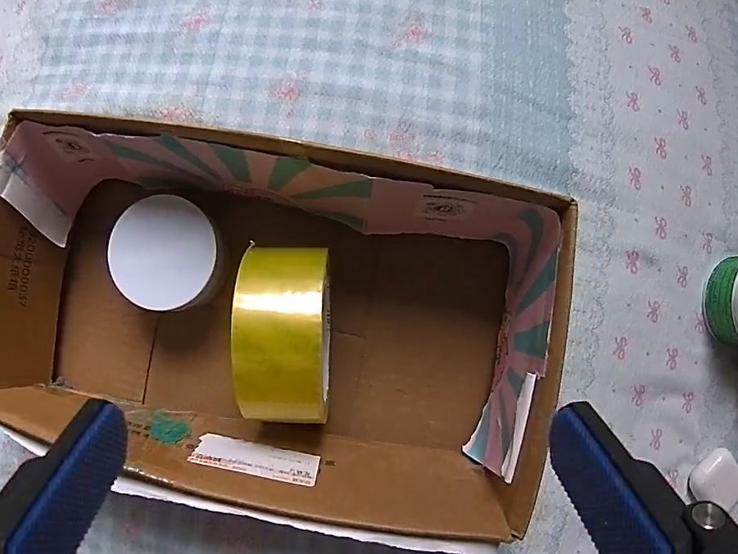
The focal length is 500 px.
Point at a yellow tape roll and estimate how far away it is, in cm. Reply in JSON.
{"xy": [281, 297], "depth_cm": 23.5}
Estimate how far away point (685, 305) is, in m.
0.31
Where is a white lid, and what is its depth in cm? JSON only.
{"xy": [162, 253], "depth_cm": 28.9}
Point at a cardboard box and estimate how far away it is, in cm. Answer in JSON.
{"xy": [48, 334], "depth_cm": 30.7}
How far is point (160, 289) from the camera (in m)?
0.29
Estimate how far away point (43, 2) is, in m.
0.36
